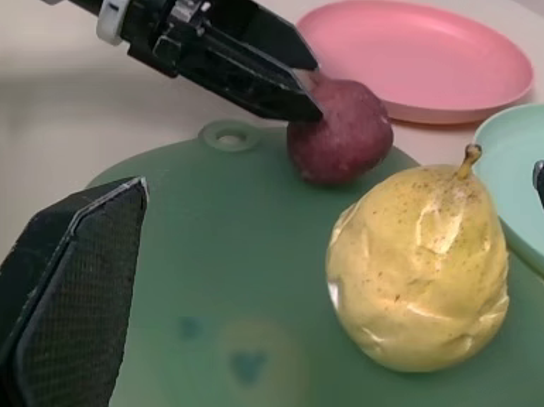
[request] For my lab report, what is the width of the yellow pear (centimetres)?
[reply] 6.7 cm
